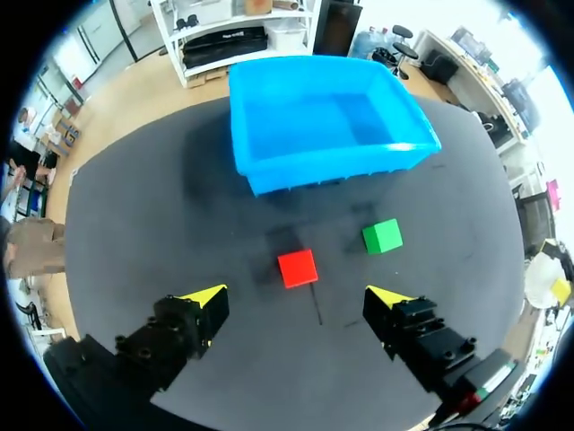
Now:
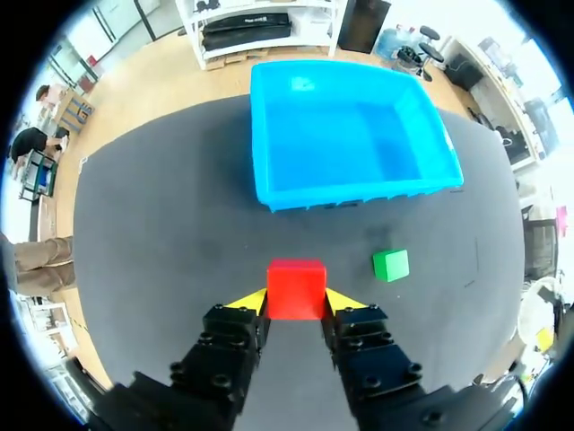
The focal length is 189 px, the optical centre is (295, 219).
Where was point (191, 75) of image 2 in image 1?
[173, 94]
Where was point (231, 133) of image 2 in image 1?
[214, 131]
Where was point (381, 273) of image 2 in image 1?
[373, 246]
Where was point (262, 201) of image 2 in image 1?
[241, 172]
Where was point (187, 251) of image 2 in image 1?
[176, 244]
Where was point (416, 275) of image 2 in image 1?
[410, 246]
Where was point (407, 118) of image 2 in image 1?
[379, 102]
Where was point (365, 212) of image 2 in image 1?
[348, 190]
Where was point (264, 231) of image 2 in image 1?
[249, 215]
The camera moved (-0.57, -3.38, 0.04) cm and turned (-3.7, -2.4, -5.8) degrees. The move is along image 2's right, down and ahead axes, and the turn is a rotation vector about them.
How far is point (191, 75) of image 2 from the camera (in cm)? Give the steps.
Match in image 1: (173, 94)
Lens distortion: too large to triangulate
Depth by eye: about 105.8 cm
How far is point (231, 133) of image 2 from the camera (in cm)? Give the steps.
Match in image 1: (214, 131)
Lens distortion: too large to triangulate
Depth by eye: about 21.9 cm
